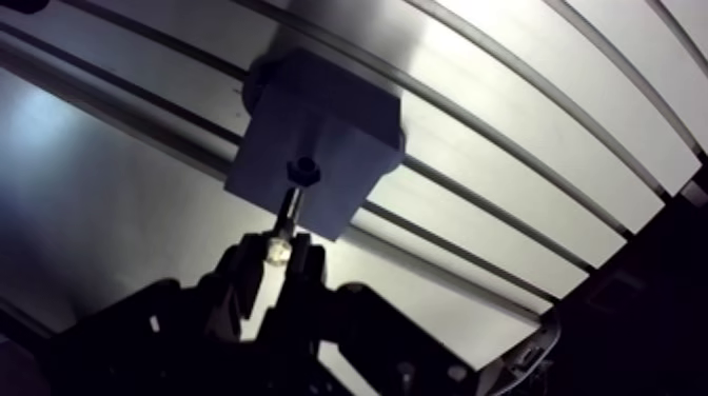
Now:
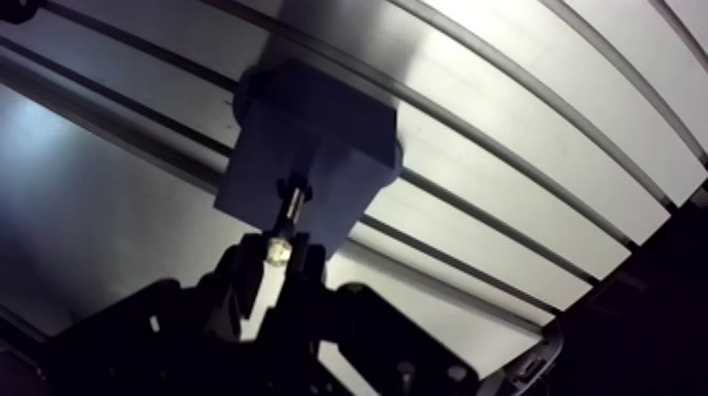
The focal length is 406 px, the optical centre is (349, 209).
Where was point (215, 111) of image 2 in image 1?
[224, 99]
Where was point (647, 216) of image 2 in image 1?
[642, 206]
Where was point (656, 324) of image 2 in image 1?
[654, 323]
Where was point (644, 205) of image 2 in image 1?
[639, 195]
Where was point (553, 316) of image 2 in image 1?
[551, 304]
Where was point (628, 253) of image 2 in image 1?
[624, 242]
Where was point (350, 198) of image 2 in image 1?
[353, 182]
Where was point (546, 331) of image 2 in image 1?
[544, 319]
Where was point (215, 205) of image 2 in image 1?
[224, 189]
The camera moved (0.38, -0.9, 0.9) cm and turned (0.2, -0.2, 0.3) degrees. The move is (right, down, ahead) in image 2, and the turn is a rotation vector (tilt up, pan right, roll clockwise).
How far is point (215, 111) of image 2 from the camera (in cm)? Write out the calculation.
In image 1: (224, 99)
Lens distortion: too large to triangulate
Estimated depth: about 26.0 cm
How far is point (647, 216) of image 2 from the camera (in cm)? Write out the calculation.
In image 1: (642, 206)
Lens distortion: too large to triangulate
Estimated depth: about 26.6 cm
